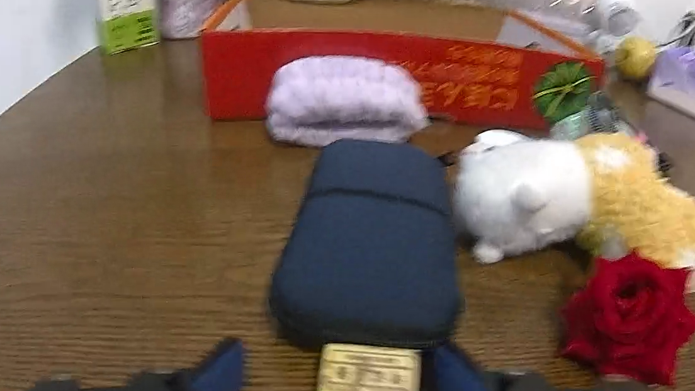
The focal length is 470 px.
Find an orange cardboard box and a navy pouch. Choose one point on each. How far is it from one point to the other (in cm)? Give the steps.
Orange cardboard box: at (488, 67), depth ~ 32.9 cm
Navy pouch: at (366, 272), depth ~ 17.1 cm
Gap across the image ~ 17.3 cm
Depth gap = 32.9 - 17.1 = 15.8 cm
Distance = sqrt(gap across the image**2 + depth gap**2) = sqrt(17.3**2 + 15.8**2) = 23.4 cm
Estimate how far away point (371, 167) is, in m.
0.230
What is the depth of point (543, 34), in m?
0.430
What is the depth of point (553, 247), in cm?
23.0
